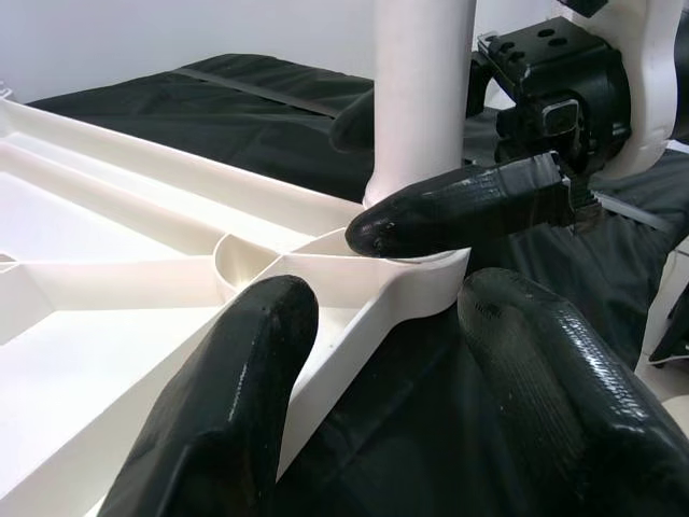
From the viewpoint of this photo, point (212,377) is 62 millimeters away.
A string stretched from point (379,117) to point (363,229) would measure 53 millimeters.
Of point (554,190) and point (588,291), the more remote from the camera is point (588,291).
The real-world distance between point (554,190) and point (212,377) is approximately 111 millimeters.
In camera coordinates, point (575,338) has a depth of 66 millimeters.
Of point (243,256) and point (363,229), nearest the camera position is point (363,229).
